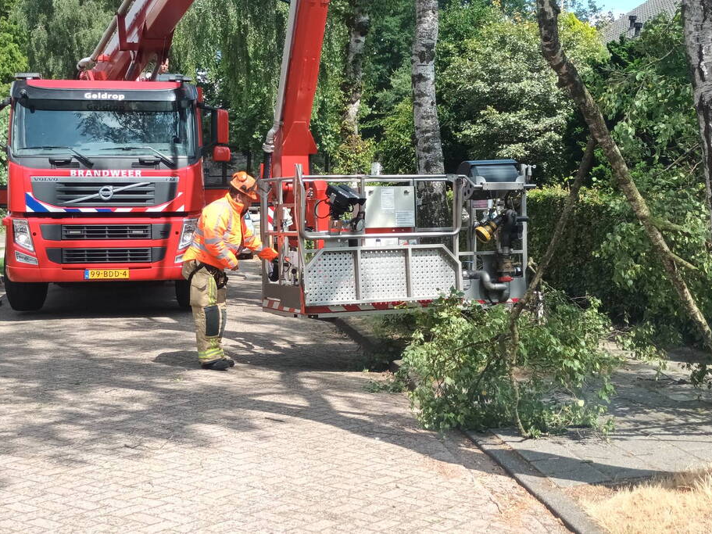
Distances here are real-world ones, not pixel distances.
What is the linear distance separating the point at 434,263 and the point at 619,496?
401cm

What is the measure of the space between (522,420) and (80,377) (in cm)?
398

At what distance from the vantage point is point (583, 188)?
38.5 ft

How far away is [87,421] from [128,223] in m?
5.93

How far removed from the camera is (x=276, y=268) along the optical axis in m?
9.11

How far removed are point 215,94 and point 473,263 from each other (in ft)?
103

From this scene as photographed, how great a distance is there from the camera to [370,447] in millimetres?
5980

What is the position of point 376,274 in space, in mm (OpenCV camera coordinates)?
(174, 60, 8287)

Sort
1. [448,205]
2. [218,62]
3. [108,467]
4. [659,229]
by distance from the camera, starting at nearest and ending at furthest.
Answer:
[108,467], [659,229], [448,205], [218,62]

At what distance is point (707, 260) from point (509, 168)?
2.61m

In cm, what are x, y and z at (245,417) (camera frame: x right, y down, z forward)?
(-77, 104, 675)

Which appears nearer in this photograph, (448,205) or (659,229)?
(659,229)

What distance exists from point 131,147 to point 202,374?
4892 millimetres

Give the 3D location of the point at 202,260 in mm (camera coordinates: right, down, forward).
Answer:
(-1379, -56, 8752)

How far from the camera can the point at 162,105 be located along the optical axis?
41.3ft

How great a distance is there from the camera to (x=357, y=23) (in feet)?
84.1

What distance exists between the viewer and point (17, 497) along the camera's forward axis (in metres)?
4.95

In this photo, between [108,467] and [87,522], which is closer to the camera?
[87,522]

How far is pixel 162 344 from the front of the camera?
10.2 m

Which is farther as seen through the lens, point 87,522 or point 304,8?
point 304,8

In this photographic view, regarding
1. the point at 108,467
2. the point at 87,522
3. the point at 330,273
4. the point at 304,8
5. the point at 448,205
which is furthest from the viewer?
the point at 448,205

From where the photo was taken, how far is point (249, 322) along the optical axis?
12.0 metres

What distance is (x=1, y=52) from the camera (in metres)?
47.2
